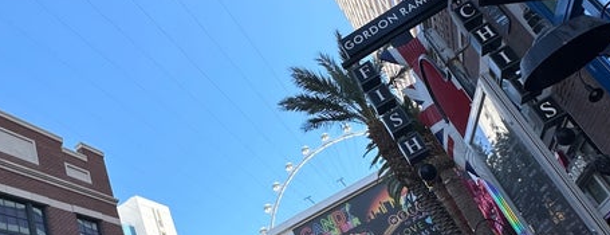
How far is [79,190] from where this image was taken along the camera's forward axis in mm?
19971

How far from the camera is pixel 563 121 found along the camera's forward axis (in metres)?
8.24

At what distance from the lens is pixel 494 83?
6999mm

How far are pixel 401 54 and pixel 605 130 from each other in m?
4.95

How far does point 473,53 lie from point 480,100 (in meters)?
3.81

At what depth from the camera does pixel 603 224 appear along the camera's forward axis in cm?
501

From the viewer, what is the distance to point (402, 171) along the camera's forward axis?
658 inches

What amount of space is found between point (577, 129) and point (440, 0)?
2.96 m

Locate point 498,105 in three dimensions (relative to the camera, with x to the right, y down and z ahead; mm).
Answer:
(2374, -142, 6654)

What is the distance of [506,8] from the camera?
9.17 m

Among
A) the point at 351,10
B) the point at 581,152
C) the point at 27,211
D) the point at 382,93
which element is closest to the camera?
the point at 581,152

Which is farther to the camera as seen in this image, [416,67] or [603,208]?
[416,67]

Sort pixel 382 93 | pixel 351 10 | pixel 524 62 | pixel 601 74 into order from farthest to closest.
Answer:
pixel 351 10
pixel 382 93
pixel 601 74
pixel 524 62

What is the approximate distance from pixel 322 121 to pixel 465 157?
8.74 m

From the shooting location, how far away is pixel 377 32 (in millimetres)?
9072

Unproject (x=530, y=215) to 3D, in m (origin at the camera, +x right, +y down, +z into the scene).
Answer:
(2.92, 1.28, 6.97)

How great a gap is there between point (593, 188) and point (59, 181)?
1729 centimetres

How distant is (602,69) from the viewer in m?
7.32

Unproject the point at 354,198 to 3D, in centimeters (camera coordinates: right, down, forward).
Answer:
(495, 817, 5265)

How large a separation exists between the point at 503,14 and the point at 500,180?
3035mm

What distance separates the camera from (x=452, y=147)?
13466 mm

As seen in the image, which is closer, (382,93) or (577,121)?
(577,121)
